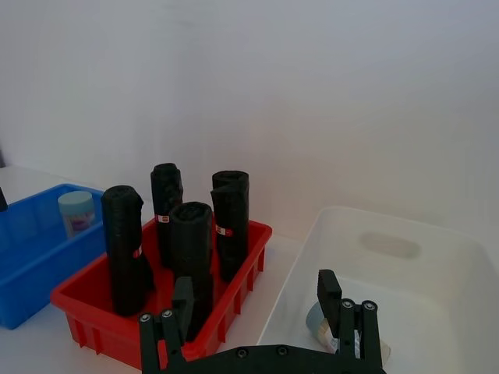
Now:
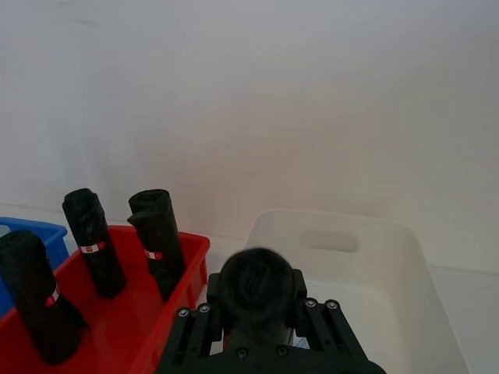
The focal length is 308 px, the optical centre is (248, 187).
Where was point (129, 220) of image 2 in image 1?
[211, 192]
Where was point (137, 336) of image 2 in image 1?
hidden
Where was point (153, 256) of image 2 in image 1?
[223, 232]
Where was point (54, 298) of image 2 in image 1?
[139, 253]
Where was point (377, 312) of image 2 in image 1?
[434, 321]
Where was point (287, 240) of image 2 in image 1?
[347, 239]
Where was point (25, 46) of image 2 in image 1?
[131, 41]
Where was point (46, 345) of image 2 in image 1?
[123, 295]
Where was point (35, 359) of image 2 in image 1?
[108, 308]
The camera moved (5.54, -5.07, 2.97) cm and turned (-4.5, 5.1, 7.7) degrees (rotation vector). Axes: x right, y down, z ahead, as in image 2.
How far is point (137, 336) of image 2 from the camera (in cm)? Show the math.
Same point in image 1: hidden, so can't triangulate
Estimated depth ≈ 37.9 cm
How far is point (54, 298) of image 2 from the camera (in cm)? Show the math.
Same point in image 1: (139, 253)
Lens distortion: small
Without the rotation = (139, 253) rotated by (4.5, -5.1, -7.7) degrees = (118, 246)
Disparity in x = 118 - 54 = 64 px
Pixels from centre = 118 - 248 = -130 px
Depth = (focal length × move right - pixels from centre × move ahead) / disparity = (308 × 5.54 - (-130) × 2.97) / 64 = (1706.32 - (-386.1)) / 64 = 2092.42 / 64 = 32.7 cm
